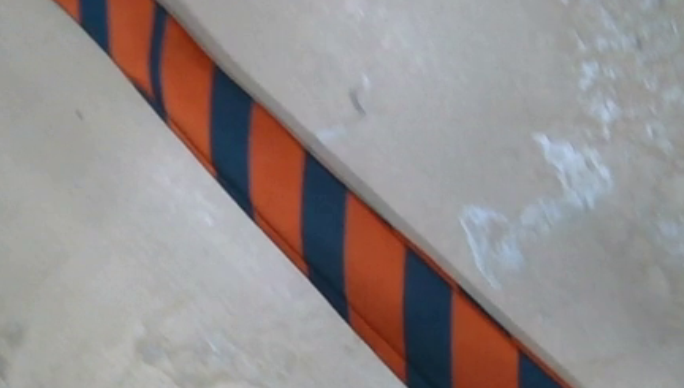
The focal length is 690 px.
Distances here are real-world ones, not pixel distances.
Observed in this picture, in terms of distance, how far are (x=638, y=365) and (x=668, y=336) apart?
0.014 m

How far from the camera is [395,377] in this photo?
27.1 cm

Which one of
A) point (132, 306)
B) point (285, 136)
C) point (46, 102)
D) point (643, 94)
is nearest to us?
point (643, 94)

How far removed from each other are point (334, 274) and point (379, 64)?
0.085 metres

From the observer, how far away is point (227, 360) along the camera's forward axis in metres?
0.302

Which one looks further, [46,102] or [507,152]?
[46,102]

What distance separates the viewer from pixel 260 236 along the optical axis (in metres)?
0.296

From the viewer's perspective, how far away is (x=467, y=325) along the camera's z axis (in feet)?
0.824

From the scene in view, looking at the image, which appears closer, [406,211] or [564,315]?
[564,315]

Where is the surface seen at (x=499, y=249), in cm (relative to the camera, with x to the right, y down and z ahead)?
(5.9, 2.1, 25.6)

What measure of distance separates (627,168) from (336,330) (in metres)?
0.127

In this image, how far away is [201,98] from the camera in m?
0.294

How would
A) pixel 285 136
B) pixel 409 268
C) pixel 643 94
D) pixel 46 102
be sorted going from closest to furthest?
pixel 643 94
pixel 409 268
pixel 285 136
pixel 46 102

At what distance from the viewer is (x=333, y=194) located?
0.274 metres

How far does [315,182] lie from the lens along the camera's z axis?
0.909 feet

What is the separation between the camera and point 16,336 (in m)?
0.352

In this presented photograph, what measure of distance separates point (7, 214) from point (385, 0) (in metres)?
0.224

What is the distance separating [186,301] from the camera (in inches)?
12.21

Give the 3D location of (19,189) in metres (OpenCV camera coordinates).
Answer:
(-0.165, -0.002, 0.351)

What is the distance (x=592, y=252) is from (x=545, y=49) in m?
0.075

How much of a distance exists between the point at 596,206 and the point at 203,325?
174 millimetres

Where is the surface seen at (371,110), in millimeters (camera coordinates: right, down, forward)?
(12, -33, 277)

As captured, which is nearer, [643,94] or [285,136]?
[643,94]
